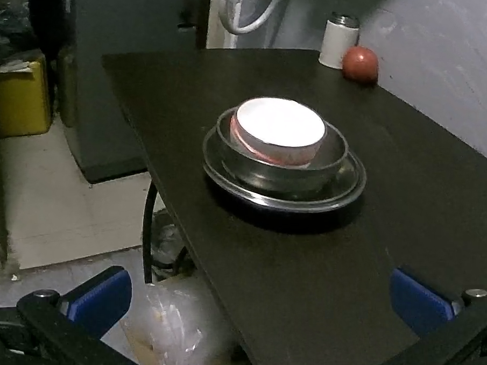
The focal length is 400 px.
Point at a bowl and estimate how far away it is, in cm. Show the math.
Location: (278, 131)
Endpoints: (236, 109), (317, 150)
Span in pixels = √((317 - 236)² + (150 - 109)²) = 91 px
Physical span ≈ 8.5 cm
Depth = focal length · physical span / span in pixels = 400 · 8.5 / 91 = 37.4 cm
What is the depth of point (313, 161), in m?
0.372
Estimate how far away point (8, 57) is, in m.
1.472
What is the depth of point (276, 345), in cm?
25.8
